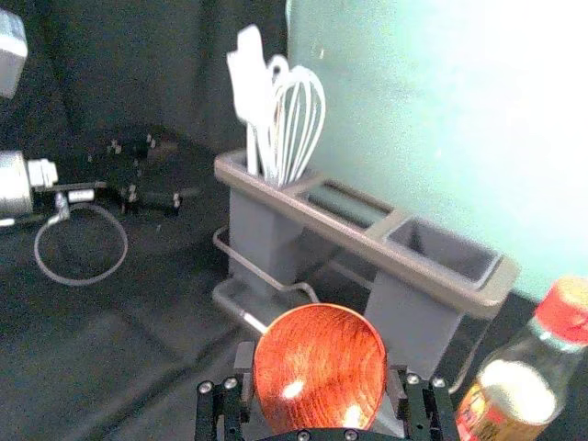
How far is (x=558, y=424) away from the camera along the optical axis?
12.50 inches

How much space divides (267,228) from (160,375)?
6.28 inches

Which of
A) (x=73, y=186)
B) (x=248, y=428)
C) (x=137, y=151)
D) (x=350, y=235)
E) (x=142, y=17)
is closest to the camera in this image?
(x=350, y=235)

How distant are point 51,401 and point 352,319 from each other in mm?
268

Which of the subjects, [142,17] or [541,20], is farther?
[142,17]

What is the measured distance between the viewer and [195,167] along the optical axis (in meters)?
0.653

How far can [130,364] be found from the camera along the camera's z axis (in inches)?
12.51

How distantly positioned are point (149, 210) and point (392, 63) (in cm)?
60.3

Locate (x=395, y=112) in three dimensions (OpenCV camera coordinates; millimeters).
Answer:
(221, -235, 780)

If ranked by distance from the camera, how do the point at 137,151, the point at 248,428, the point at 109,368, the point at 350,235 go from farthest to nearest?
the point at 137,151, the point at 109,368, the point at 248,428, the point at 350,235

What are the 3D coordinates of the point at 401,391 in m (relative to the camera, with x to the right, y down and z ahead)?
(0.041, 0.065, 0.136)

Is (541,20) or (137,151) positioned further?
(541,20)

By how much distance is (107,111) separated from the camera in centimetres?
74.9

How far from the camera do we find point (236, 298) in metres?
0.382

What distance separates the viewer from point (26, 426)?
10.60 inches

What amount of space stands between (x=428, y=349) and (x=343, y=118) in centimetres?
70.9

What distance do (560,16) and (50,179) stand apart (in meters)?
0.738

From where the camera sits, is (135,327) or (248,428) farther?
(135,327)

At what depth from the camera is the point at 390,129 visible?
80.1 cm

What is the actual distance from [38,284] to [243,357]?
1.119 ft

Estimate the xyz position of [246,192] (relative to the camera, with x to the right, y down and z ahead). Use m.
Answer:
(-0.038, -0.023, 0.294)

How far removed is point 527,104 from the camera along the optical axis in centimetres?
62.8

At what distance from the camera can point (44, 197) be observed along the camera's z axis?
331mm
